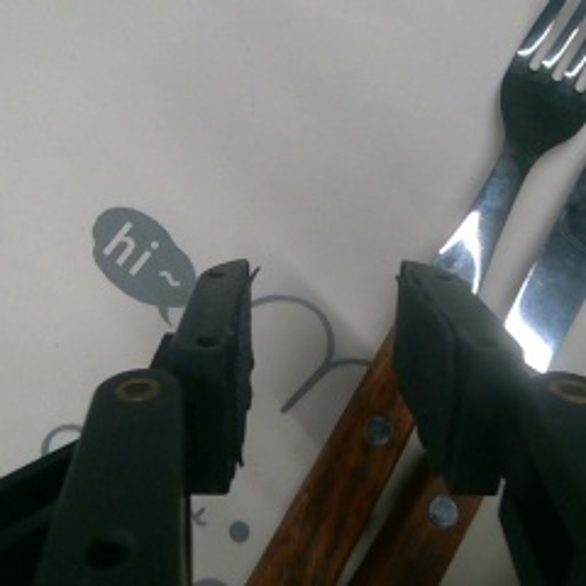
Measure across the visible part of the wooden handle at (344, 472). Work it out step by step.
Real size ≈ 1.4 cm
Edges: (319, 458), (378, 491)
Apparent size = sqrt((378 - 319)^2 + (491 - 458)^2) = 68 px
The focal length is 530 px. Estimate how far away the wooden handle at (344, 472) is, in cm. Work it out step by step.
Depth = focal length * real size / apparent size = 530 * 1.4 / 68 = 10.9 cm
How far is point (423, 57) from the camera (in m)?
0.14
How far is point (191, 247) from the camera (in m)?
0.13
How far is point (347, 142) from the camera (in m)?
0.14
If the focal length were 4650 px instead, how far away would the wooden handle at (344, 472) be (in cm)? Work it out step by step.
Depth = focal length * real size / apparent size = 4650 * 1.4 / 68 = 95.7 cm
